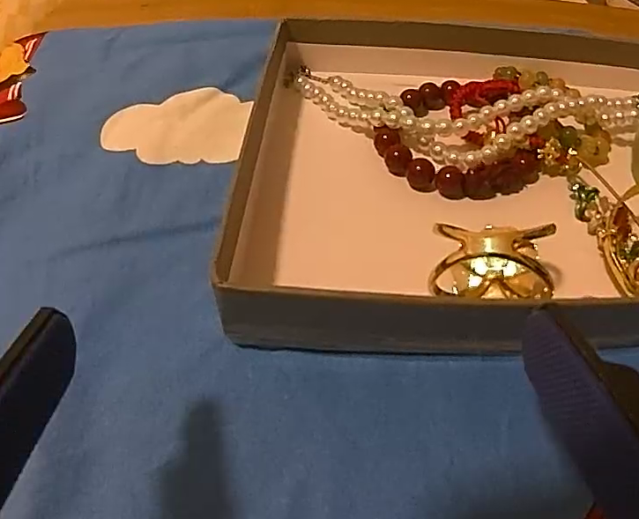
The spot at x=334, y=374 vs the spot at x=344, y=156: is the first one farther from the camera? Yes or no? no
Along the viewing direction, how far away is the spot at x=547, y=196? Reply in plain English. The distance between the camera and the spot at x=547, y=196 comes out to 21.4 cm.
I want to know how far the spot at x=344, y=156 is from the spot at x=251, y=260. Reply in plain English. The Euclidean distance from the spot at x=344, y=156 to the spot at x=251, y=260 measures 7.2 cm.
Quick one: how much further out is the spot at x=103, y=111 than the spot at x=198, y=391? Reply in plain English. From the camera, the spot at x=103, y=111 is more distant than the spot at x=198, y=391 by 9.2 cm.
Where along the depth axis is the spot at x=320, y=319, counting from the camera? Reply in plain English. From the viewpoint of this photo, the spot at x=320, y=319 is 15.6 cm away.
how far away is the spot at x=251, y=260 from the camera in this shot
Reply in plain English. Seen from the camera, the spot at x=251, y=260 lies at a depth of 18.4 cm.
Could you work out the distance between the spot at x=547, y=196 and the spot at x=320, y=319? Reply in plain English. In the real scene, the spot at x=547, y=196 and the spot at x=320, y=319 are separated by 11.9 cm, point to point.
